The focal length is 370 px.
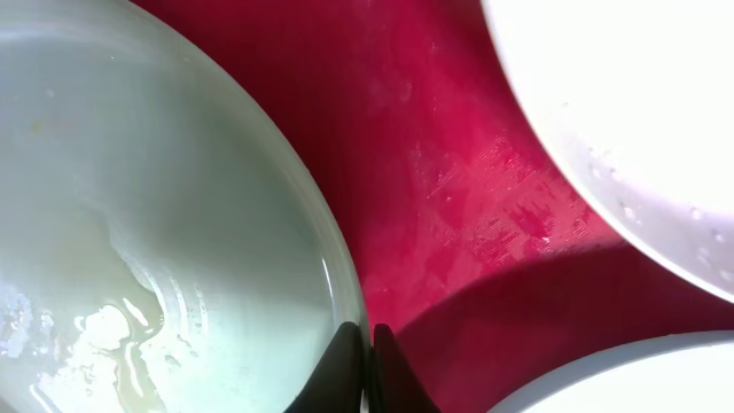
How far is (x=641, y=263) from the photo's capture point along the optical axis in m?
0.094

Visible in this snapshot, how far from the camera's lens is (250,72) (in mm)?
97

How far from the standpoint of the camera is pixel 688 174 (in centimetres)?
8.3

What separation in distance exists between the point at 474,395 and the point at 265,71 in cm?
11.0

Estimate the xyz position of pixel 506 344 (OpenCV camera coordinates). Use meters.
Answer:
(0.041, 0.040, 0.106)

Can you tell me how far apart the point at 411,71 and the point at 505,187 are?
37 mm

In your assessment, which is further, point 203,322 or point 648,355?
point 203,322

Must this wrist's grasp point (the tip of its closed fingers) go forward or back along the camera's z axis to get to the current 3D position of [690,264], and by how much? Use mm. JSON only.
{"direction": "back", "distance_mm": 20}

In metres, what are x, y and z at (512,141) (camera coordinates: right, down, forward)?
(0.036, -0.016, 0.091)

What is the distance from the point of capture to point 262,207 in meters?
0.103

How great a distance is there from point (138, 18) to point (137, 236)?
62 millimetres

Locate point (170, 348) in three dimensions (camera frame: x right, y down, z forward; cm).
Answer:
(-6.4, 4.7, 12.2)

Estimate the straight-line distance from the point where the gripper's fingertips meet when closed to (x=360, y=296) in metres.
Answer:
0.016

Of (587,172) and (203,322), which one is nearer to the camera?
(587,172)

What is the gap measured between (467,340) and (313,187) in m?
0.062

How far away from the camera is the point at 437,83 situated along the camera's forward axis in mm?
90

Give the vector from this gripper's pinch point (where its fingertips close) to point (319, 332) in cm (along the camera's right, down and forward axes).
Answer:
(-1.3, 0.3, 1.7)

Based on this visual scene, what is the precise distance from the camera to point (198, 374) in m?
0.122

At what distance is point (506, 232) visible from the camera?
97 millimetres

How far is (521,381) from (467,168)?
6.6 cm

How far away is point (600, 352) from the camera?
101mm

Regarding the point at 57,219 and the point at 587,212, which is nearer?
the point at 587,212

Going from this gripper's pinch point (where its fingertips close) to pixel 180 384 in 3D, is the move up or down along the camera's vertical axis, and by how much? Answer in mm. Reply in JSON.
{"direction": "down", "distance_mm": 26}

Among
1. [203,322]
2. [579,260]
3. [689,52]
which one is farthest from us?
[203,322]

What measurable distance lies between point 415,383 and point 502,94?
6.7cm

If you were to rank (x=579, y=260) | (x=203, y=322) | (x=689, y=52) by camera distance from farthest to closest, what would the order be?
(x=203, y=322) → (x=579, y=260) → (x=689, y=52)

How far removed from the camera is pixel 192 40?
9.6 cm
